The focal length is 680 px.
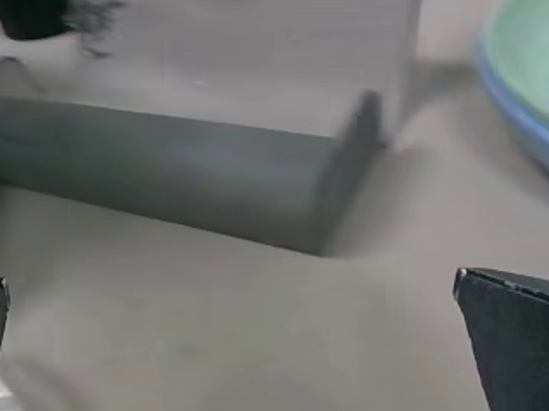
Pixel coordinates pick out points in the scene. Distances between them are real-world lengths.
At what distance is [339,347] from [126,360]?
5.3 cm

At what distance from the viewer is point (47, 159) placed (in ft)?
0.683

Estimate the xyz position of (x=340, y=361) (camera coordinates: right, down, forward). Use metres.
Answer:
(0.015, 0.037, 0.166)

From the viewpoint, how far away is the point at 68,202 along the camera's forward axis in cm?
21.9

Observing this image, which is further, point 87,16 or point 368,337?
point 87,16

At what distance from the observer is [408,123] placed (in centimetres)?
23.9

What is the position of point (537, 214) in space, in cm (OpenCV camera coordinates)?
(7.1, 0.3, 20.2)

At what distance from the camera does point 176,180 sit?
191 millimetres

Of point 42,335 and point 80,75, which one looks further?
point 80,75

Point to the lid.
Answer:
[240, 35]

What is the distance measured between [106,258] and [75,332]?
29mm

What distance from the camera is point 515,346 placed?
0.300 ft

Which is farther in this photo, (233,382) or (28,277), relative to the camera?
(28,277)

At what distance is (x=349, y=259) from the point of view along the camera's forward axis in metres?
0.192

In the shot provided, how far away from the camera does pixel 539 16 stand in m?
0.240

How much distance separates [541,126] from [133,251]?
11.5 cm

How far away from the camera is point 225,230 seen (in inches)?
7.78

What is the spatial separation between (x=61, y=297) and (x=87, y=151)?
0.148 ft
